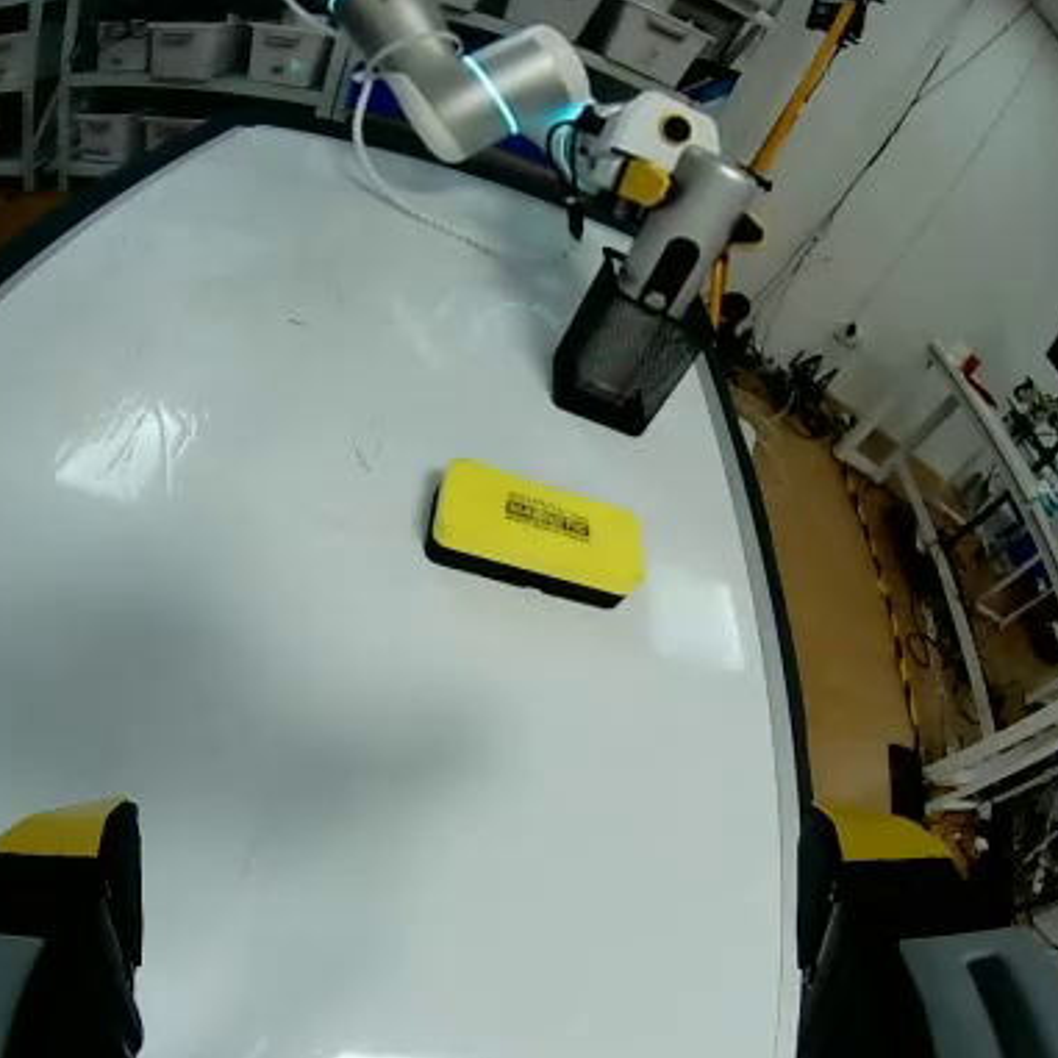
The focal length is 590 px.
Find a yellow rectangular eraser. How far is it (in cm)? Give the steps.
Position in the image: (501, 526)
Endpoints: (526, 585), (553, 488)
Size in pixels = sqrt((553 - 526)**2 + (585 - 488)**2) = 101 px
Real size ~ 5.2 cm
Depth = focal length * real size / size in pixels = 590 * 5.2 / 101 = 30.4 cm
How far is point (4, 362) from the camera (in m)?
0.26
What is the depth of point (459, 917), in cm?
19.7
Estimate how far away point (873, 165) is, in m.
1.63
